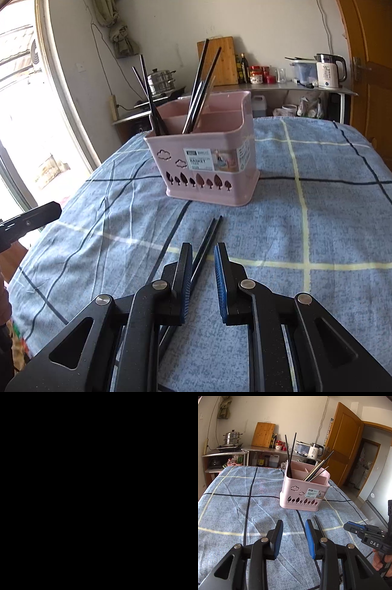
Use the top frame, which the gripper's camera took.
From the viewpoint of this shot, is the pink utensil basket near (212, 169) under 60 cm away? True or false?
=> true
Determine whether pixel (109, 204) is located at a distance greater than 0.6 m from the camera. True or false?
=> false
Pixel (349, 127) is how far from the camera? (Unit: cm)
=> Along the camera's viewing axis, pixel (349, 127) is 35.8 cm out.
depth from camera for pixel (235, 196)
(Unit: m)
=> Along the camera's viewing axis, pixel (235, 196) is 0.250 m out.
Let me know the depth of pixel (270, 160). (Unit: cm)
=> Pixel (270, 160) has a depth from the camera of 31.4 cm.
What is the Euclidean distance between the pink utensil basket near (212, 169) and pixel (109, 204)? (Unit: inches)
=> The actual distance between the pink utensil basket near (212, 169) and pixel (109, 204) is close to 8.7 in.
